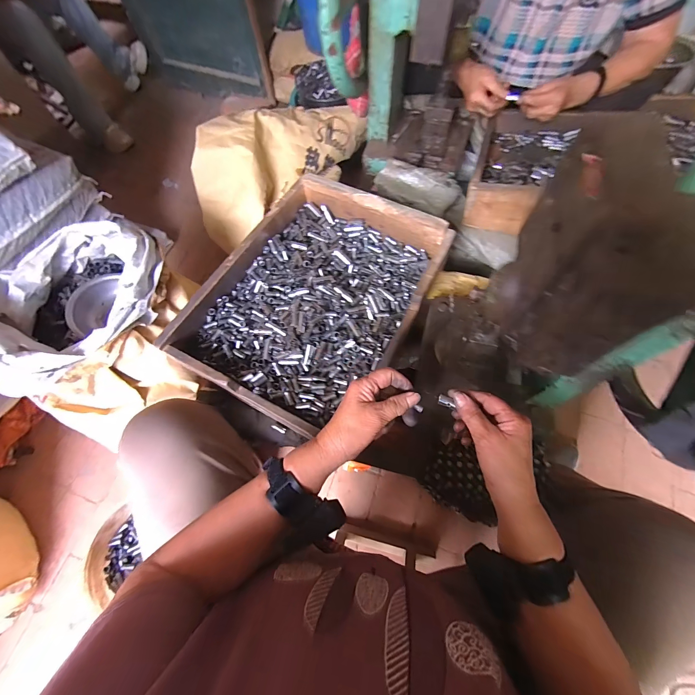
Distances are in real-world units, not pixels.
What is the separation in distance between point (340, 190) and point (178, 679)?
2.241 feet

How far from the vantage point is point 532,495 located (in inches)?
12.66

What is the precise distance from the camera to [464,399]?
1.221ft

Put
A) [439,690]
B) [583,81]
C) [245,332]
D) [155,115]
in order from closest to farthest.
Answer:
[439,690] → [245,332] → [583,81] → [155,115]

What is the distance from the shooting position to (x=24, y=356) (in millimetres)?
508

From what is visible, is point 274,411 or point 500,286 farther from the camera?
point 274,411

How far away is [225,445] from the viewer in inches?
18.93

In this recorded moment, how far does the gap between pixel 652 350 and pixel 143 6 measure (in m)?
1.95

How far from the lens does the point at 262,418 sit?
0.55 m

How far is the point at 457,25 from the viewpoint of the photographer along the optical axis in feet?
1.76

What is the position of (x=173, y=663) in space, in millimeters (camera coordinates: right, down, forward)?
(-122, 222, 220)

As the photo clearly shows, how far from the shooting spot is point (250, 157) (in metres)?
0.77

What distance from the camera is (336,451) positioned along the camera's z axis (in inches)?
13.68

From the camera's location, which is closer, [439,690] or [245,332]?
[439,690]

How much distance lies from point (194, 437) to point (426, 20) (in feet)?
2.42

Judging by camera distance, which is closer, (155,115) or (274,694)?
(274,694)

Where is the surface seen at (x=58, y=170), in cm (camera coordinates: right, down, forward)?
(-75.7, -46.4, 82.1)

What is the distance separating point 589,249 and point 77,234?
88.8 cm

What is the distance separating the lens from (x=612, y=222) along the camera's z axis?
0.22m

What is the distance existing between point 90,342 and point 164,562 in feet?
1.35

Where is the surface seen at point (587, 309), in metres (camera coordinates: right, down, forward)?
(0.183, -0.029, 0.239)

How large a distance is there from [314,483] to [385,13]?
2.448 ft

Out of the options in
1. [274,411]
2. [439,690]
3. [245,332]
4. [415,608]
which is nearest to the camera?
[439,690]
